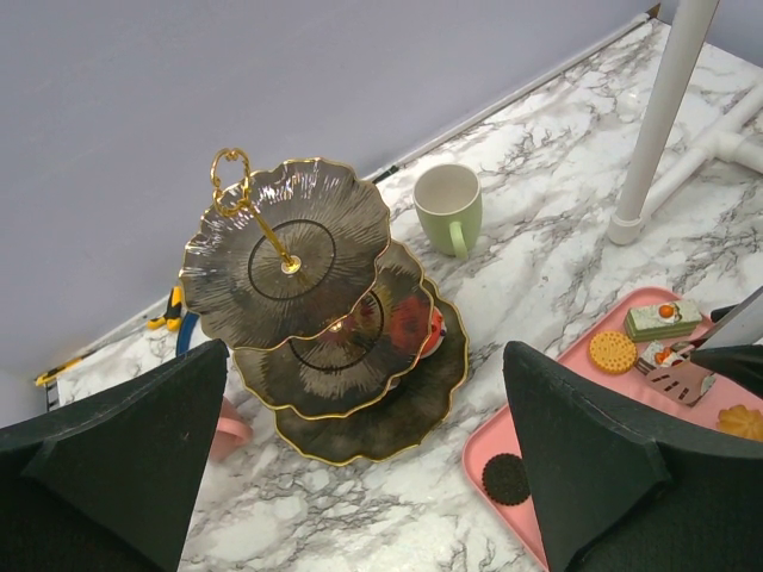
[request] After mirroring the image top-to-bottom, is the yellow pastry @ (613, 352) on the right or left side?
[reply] right
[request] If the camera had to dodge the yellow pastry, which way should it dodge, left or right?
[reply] left
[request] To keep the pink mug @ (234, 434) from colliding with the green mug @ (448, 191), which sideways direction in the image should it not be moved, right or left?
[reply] right
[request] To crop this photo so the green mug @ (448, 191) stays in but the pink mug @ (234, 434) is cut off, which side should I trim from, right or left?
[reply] left
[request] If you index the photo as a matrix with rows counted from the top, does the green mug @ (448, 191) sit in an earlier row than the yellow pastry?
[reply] yes
